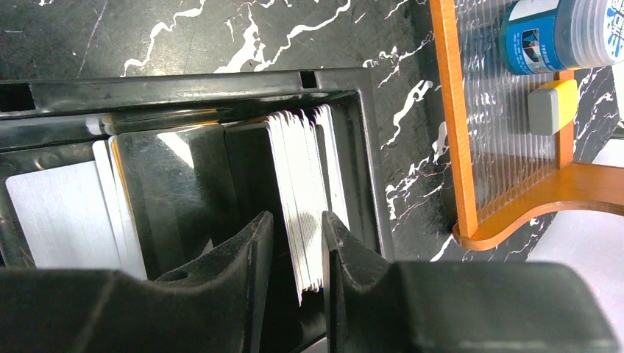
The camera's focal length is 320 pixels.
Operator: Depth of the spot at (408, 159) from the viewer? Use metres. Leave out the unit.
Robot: 0.269
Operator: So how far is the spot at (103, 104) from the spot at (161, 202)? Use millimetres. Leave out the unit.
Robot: 66
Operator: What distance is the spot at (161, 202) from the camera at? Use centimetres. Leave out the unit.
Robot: 14.8
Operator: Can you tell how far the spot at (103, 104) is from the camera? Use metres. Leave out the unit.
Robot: 0.092
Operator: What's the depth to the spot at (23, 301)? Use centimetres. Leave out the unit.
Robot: 3.1
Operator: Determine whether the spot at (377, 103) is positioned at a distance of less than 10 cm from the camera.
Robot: no
